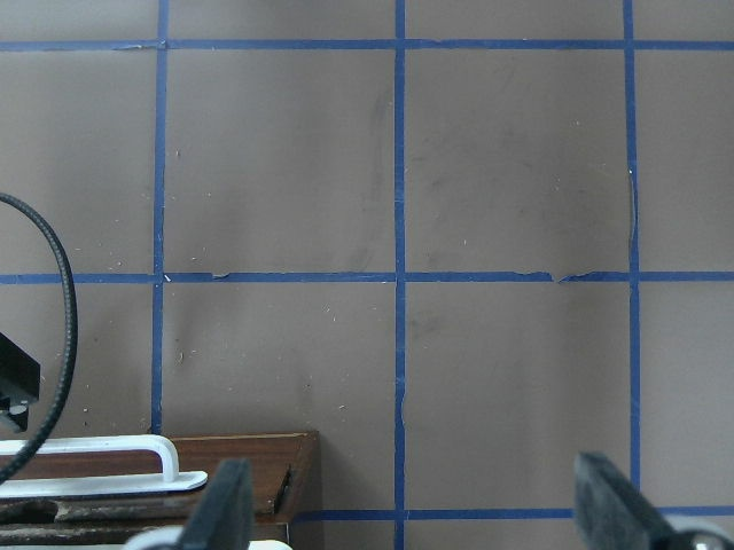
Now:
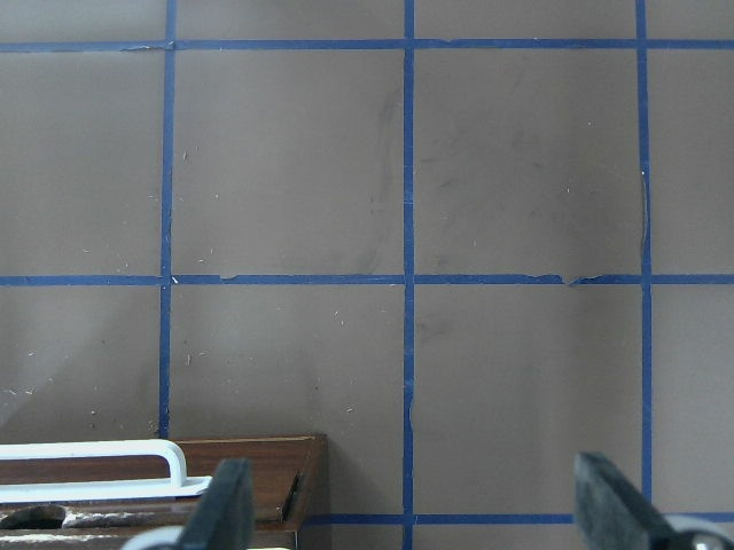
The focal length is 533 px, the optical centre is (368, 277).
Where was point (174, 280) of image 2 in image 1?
[167, 278]
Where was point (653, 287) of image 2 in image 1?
[640, 284]
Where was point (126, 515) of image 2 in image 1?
[118, 509]
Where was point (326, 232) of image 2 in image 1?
[318, 230]
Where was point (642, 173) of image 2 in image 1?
[630, 172]
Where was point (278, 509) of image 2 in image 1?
[269, 502]
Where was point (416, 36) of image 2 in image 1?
[407, 36]
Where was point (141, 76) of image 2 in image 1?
[134, 75]
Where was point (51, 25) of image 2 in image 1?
[43, 25]
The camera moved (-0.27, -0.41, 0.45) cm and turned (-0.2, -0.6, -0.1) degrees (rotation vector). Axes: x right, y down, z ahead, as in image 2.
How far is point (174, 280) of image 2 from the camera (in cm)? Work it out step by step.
Match in image 1: (167, 278)
Lens distortion: small
With the camera's turn undone = (167, 278) rotated by (0.2, 0.6, 0.1) degrees = (173, 276)
Disparity in y = 276 - 280 = -4 px, too small to triangulate
Depth ≈ 53.7 cm
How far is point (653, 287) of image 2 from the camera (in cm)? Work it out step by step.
Match in image 1: (640, 284)
Lens distortion: small
With the camera's turn undone = (640, 284) rotated by (0.2, 0.6, 0.1) degrees = (647, 283)
Disparity in x = 647 - 653 = -6 px, too small to triangulate
Depth ≈ 53.6 cm
